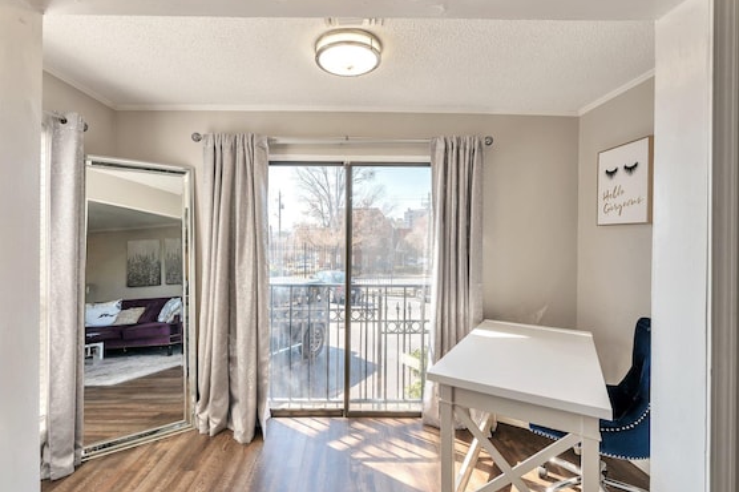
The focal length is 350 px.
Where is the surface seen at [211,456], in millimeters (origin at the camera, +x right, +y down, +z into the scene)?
(-1004, 1335, 2146)

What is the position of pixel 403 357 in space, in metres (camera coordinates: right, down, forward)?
(0.26, 0.88, 2.77)

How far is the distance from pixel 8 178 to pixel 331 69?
1442 mm

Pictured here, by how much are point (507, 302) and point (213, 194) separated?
229 centimetres

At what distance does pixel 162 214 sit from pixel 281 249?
861mm

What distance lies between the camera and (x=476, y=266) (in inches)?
99.5

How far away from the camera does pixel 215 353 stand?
2374 millimetres

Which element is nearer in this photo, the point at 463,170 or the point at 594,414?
the point at 594,414

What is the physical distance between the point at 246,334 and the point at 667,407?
223 cm

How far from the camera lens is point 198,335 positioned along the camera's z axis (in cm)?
250

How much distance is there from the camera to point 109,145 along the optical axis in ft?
7.96

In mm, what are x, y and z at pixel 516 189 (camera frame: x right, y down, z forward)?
(1090, -423, 2663)

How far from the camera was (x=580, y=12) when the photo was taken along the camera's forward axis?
766mm

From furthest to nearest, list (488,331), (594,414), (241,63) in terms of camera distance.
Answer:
(488,331)
(241,63)
(594,414)

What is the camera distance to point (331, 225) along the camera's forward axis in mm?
2668

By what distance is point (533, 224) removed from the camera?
105 inches

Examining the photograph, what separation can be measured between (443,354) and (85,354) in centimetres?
235

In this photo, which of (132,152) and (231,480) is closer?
(231,480)

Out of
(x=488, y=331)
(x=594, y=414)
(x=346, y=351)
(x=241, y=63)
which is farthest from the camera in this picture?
(x=346, y=351)

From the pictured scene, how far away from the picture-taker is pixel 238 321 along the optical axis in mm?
2396

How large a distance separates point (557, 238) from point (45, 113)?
337cm

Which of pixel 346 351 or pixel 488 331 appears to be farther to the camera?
pixel 346 351

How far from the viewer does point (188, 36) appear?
1640mm
